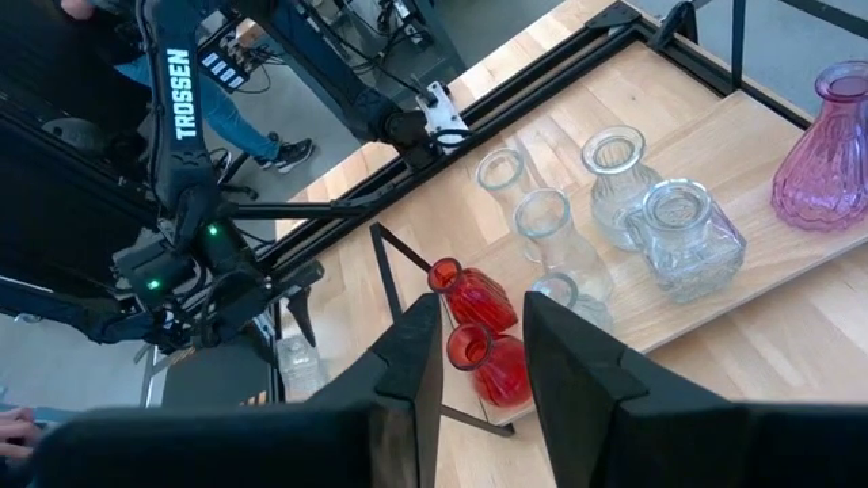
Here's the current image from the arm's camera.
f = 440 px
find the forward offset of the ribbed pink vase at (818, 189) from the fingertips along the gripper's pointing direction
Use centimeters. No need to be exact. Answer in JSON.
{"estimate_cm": 24}
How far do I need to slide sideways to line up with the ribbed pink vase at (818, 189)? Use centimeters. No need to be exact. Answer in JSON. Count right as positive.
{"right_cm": 29}
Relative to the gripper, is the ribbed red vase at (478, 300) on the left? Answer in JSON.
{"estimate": false}
